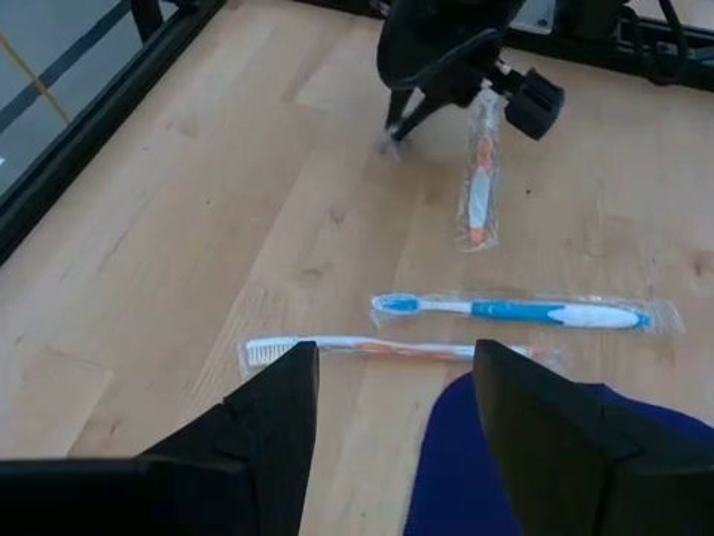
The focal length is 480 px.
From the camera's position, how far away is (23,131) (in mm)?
1544

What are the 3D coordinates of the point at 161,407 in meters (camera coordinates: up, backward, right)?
(-0.079, -0.270, -0.111)

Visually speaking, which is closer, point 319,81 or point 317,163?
point 317,163

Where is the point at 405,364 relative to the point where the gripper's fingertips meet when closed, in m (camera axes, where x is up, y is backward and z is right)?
(-0.038, -0.185, 0.021)

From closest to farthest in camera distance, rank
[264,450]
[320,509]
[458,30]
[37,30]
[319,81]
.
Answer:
1. [264,450]
2. [320,509]
3. [458,30]
4. [319,81]
5. [37,30]

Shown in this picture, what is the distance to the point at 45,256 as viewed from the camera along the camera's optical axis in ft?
1.046

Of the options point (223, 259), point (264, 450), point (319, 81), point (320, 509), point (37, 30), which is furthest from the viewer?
point (37, 30)

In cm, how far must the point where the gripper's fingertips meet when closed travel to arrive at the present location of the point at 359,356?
18.9

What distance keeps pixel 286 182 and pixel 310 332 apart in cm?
12.7

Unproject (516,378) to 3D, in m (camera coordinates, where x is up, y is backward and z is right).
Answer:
(-0.019, -0.084, 0.028)

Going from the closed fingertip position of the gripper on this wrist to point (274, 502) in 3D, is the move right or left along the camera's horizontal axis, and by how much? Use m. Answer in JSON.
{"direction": "left", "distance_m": 0.020}

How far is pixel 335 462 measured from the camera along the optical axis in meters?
0.261

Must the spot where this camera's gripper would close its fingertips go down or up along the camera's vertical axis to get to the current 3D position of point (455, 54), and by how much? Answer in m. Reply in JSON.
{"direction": "up", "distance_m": 0.149}

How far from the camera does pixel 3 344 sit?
28.4cm

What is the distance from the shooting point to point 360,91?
0.430m

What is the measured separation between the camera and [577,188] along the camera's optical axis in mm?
381

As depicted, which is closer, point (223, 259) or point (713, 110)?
point (223, 259)

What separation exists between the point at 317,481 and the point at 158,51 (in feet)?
1.257

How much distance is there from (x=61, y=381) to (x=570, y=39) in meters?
0.510

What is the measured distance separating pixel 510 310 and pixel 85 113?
0.350 m

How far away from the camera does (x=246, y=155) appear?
380 millimetres

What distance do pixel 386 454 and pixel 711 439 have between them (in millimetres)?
189

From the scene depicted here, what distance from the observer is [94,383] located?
0.902 feet

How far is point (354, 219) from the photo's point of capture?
35.2cm

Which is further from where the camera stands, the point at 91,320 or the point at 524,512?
the point at 91,320

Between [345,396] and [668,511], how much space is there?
239mm

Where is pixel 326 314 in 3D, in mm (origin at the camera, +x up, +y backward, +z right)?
(-30, -309, -20)
